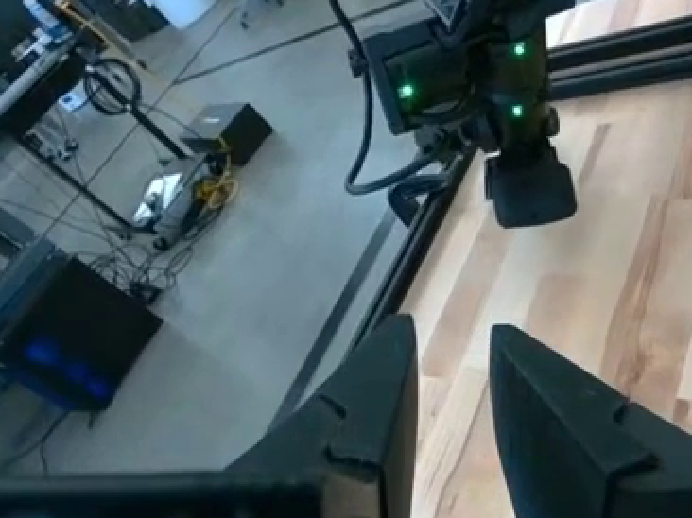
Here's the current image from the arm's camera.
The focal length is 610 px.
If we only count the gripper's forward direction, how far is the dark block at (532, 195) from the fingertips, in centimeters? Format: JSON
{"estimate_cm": 36.2}
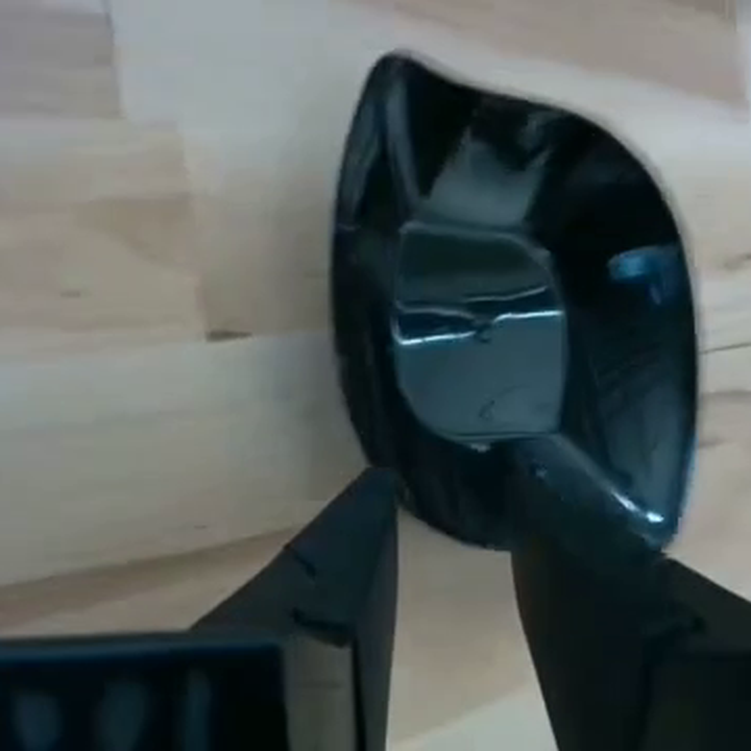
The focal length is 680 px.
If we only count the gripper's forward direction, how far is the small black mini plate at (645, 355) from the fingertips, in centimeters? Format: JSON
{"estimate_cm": 3.3}
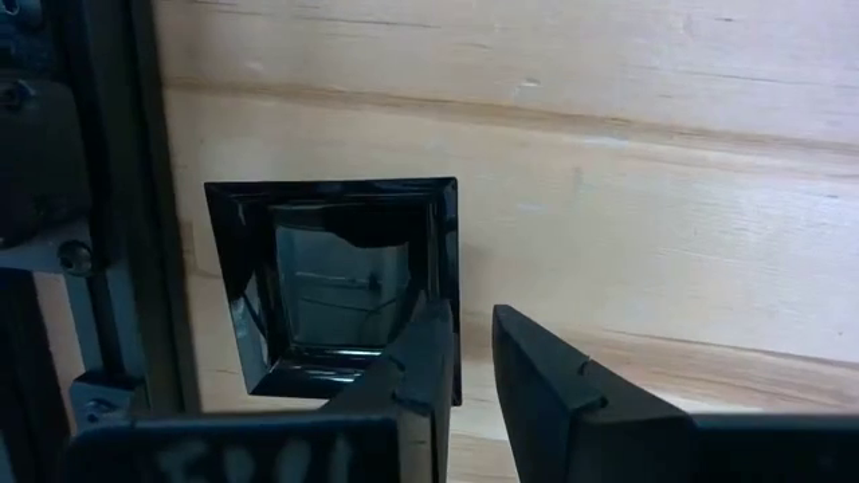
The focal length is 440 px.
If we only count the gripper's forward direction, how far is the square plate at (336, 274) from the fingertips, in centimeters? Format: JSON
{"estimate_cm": 1.3}
